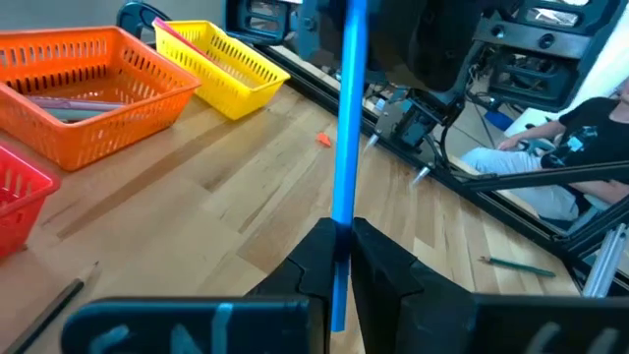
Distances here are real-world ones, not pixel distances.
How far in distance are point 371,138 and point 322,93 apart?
122 millimetres

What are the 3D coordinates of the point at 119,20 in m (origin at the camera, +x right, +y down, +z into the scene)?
(-0.276, -0.224, 0.441)

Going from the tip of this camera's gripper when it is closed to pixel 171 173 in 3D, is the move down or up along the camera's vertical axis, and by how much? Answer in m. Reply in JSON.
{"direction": "up", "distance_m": 0.025}

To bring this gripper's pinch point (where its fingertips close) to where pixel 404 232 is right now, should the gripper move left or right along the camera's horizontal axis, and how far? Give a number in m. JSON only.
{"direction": "right", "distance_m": 0.101}

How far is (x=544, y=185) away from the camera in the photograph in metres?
0.52

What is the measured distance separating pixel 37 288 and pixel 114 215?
67mm

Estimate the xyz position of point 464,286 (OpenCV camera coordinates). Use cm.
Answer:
(17.7, 12.8, 37.9)

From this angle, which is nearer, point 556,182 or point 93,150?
point 93,150

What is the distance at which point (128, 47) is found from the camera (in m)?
0.33

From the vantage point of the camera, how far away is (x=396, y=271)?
0.224 feet

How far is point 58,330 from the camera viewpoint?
0.17 metres

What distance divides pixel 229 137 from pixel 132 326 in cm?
36.1

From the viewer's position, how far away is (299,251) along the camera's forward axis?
0.258ft

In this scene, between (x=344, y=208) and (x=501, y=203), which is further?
(x=501, y=203)

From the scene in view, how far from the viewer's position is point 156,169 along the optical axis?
0.29 metres

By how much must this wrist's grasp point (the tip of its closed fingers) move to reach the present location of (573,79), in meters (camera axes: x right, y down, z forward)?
(0.105, -0.064, 0.032)

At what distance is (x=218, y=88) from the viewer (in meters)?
0.38

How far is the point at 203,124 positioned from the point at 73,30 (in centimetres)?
14.3

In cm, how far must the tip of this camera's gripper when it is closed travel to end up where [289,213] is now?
22.5

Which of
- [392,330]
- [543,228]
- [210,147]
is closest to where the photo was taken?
[392,330]

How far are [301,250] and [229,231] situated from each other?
213mm

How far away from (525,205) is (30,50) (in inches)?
30.99

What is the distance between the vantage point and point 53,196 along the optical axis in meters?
0.23

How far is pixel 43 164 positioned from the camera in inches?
9.36

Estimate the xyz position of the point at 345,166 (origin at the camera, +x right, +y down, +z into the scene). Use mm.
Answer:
(9, -4, 94)

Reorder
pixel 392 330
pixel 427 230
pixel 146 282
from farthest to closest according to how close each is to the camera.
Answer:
pixel 427 230
pixel 146 282
pixel 392 330

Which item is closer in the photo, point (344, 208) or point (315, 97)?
point (344, 208)
